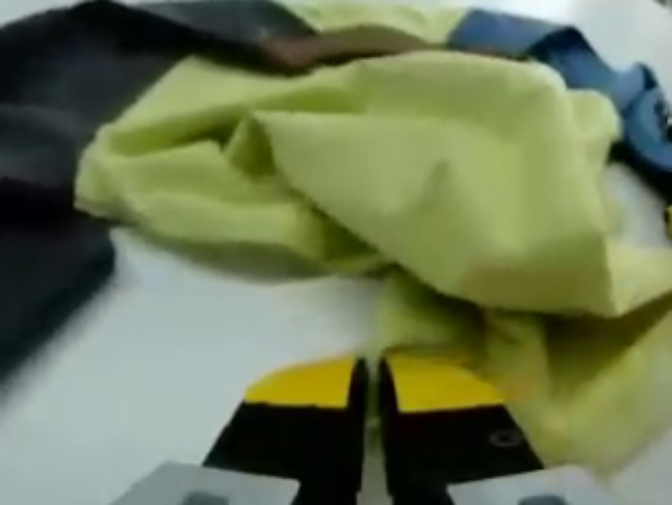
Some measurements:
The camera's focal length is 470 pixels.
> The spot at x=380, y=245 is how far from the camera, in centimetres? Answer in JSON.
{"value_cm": 13.1}
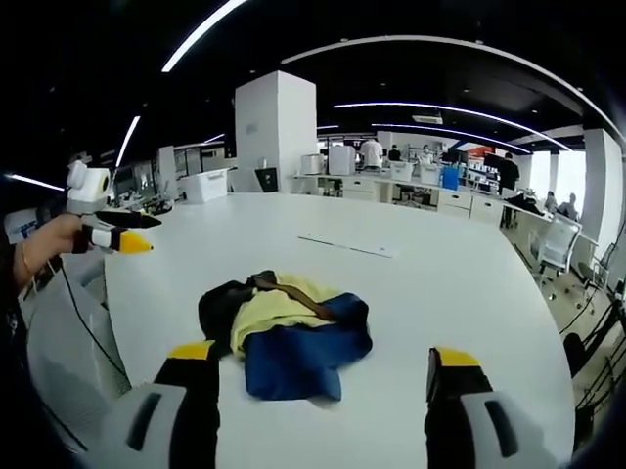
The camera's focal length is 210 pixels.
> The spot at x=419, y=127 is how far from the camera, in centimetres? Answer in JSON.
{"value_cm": 512.7}
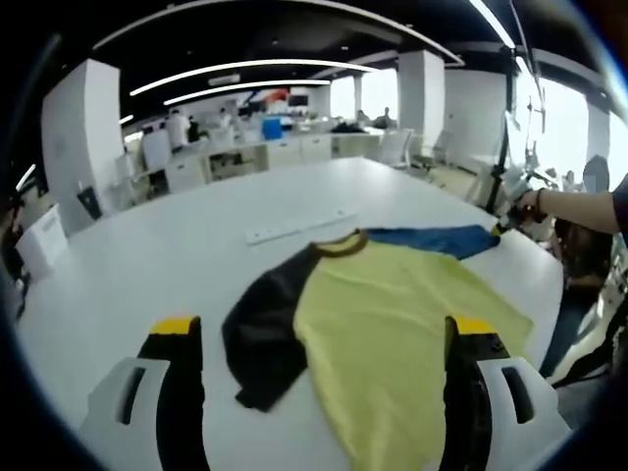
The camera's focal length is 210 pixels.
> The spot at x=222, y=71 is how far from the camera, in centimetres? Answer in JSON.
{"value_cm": 385.2}
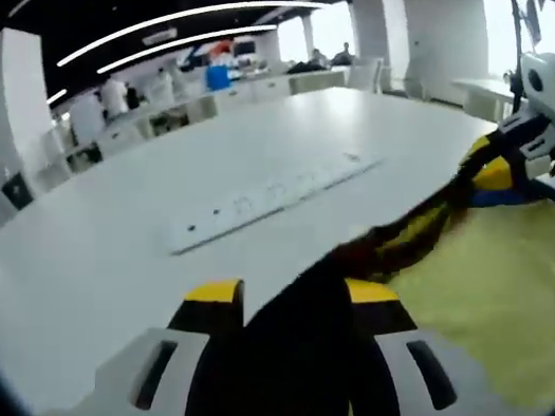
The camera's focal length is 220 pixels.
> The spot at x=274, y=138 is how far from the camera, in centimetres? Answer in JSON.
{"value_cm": 41.4}
